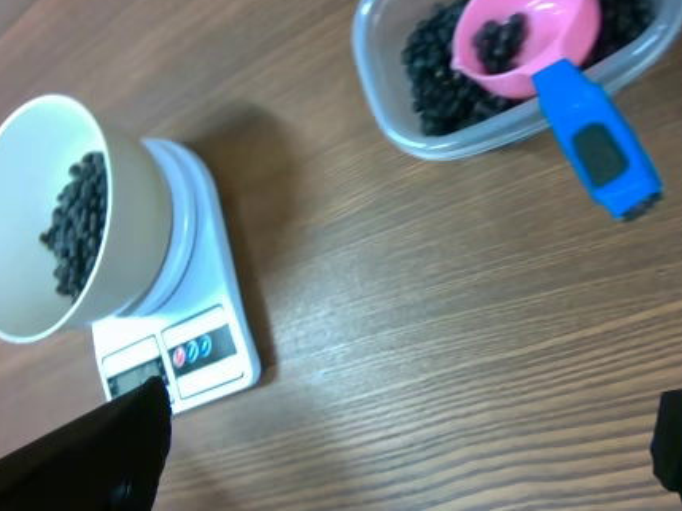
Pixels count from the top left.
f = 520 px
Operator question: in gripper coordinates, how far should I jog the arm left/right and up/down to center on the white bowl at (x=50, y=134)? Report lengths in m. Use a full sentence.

In the gripper's frame, pointing the fingers straight at the white bowl at (x=50, y=134) calls for a shift of 0.281 m left and 0.028 m down.

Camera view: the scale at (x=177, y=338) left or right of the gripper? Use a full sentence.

Compared with the jaws, the scale at (x=177, y=338) is off to the left.

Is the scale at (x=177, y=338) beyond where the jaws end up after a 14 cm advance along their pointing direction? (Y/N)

Y

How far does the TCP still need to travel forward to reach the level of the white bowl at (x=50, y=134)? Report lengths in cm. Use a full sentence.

Along the tool axis, the white bowl at (x=50, y=134) sits beyond the tool tip by 30.4 cm.

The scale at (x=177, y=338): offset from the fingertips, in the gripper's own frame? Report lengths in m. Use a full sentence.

In the end effector's own frame, reaching the scale at (x=177, y=338) takes a move of 0.185 m left, 0.168 m down and 0.242 m forward.

